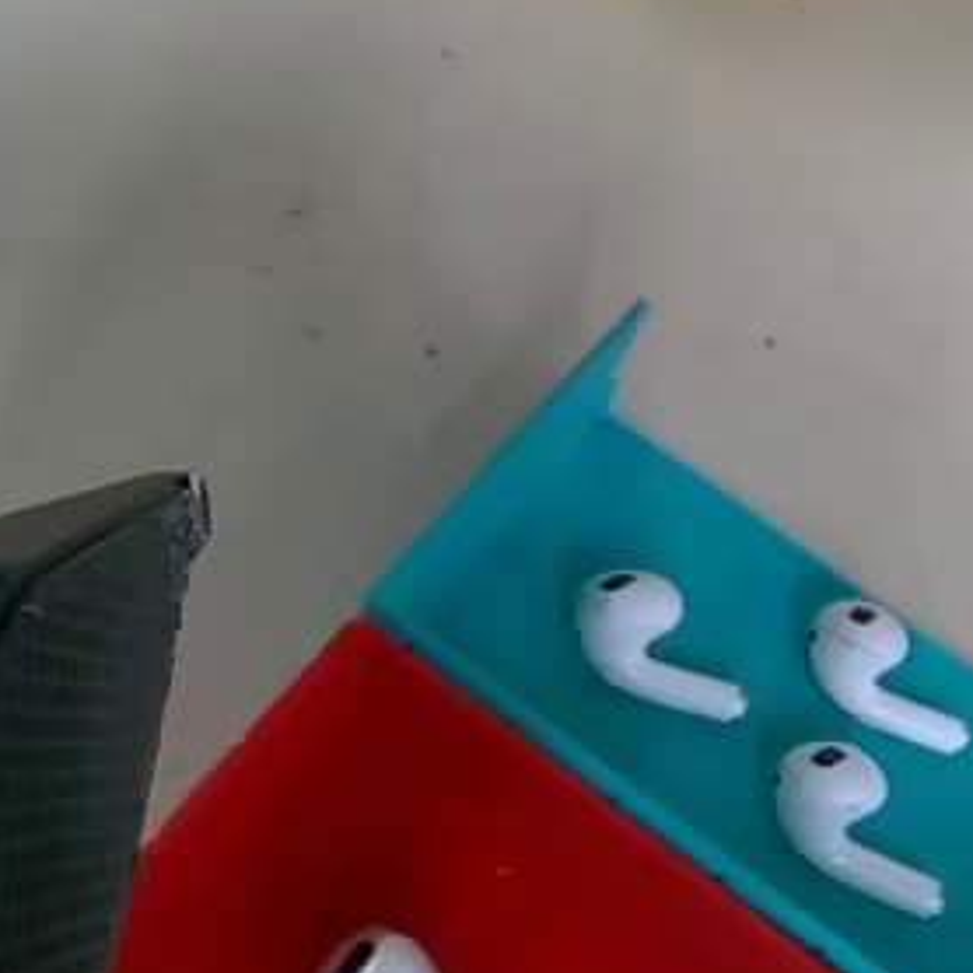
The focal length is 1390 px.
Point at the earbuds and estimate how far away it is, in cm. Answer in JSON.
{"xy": [869, 782], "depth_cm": 21.0}
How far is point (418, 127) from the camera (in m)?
0.286
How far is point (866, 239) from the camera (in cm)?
31.3
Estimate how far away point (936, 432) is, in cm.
28.4
